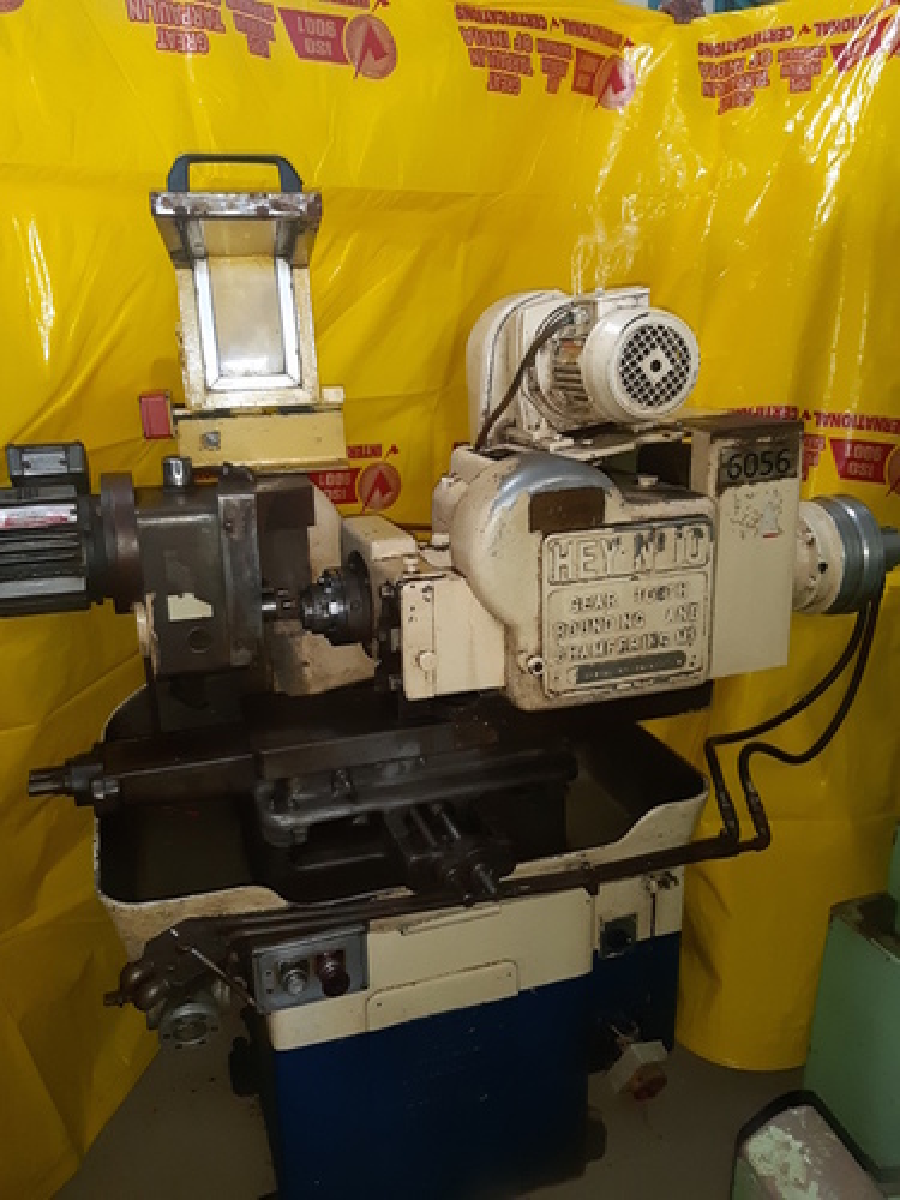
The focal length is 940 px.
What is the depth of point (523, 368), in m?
1.604
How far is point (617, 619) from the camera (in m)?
1.551
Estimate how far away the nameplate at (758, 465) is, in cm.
157.7
